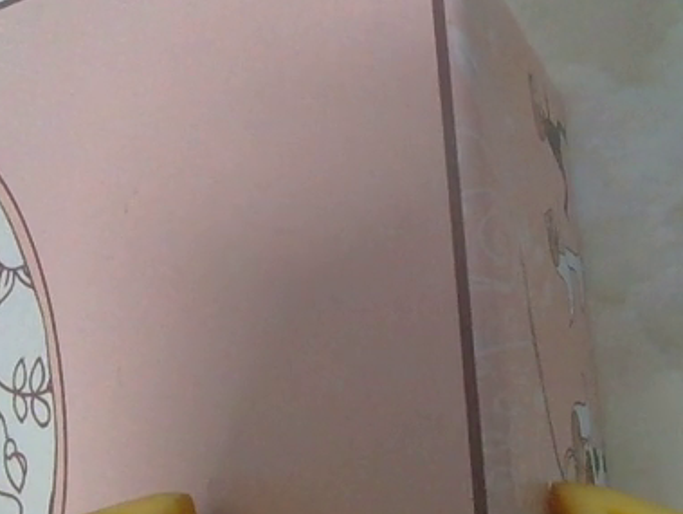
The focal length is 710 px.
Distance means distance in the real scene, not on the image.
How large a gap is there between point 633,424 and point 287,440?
0.093 m

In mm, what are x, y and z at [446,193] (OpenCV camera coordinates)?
(12, -7, 82)

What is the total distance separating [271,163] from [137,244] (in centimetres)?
2.4

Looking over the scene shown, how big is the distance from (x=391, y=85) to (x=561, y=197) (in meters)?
0.065

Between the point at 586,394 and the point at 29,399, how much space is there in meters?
0.097

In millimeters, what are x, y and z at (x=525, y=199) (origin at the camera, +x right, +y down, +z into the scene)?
(26, -8, 101)

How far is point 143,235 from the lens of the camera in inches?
4.03

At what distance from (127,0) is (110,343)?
0.052 metres

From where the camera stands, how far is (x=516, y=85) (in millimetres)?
109

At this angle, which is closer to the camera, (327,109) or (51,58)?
(327,109)

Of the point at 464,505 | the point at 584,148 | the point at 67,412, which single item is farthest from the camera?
the point at 584,148

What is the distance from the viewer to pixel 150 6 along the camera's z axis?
10.7 cm

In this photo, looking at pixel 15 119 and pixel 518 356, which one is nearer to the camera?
pixel 518 356

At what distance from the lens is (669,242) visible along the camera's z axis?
0.490 feet

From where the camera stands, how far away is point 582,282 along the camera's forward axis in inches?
5.94

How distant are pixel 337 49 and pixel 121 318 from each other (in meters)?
0.049

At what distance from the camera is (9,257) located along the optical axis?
0.115 m

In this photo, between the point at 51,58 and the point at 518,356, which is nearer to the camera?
the point at 518,356

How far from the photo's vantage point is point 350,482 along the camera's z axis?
0.082m

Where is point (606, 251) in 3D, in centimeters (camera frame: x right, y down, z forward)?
(5.9, -0.1, 15.5)

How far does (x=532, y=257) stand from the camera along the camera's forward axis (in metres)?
0.101

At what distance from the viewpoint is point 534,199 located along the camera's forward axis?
109mm

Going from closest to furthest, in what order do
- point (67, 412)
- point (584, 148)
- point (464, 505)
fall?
point (464, 505)
point (67, 412)
point (584, 148)
